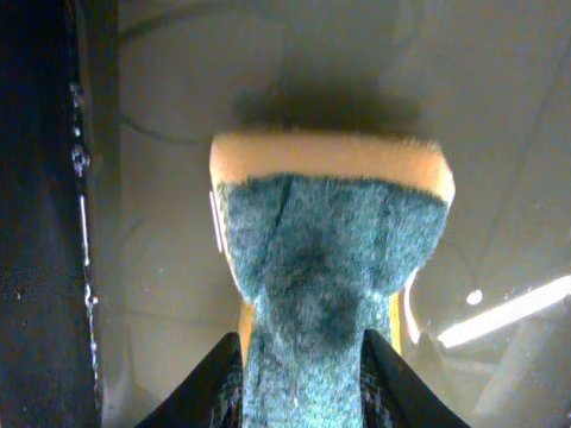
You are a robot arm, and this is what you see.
Input: Please check if the fingers are aligned to the sponge within 2 cm. Answer yes or no.
Output: no
